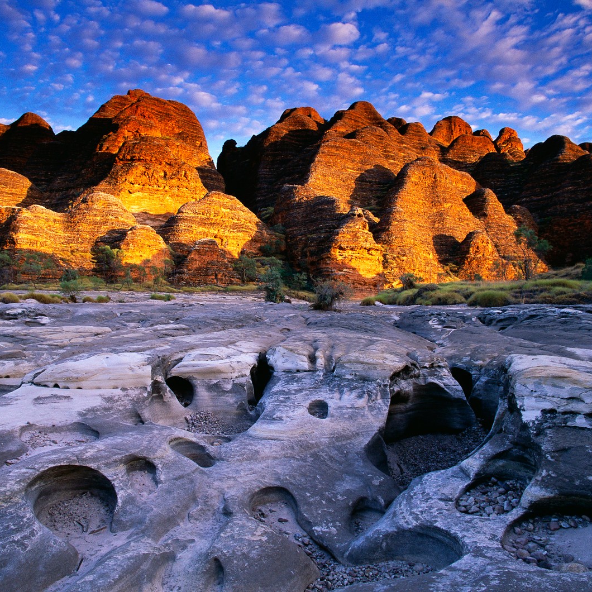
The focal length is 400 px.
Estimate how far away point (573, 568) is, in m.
2.11
